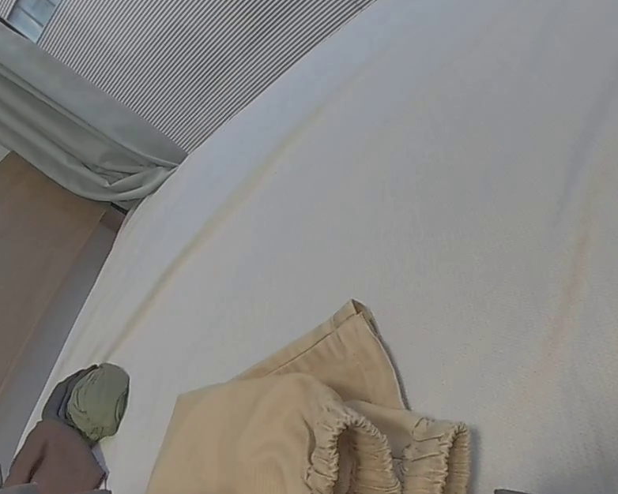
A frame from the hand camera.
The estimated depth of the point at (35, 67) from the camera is 1037 millimeters.
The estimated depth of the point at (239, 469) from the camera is 226 millimeters.
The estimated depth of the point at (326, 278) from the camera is 343 millimeters.
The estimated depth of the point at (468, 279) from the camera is 239 millimeters.
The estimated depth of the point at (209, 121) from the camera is 1333 millimeters.
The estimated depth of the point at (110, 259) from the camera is 1125 millimeters.
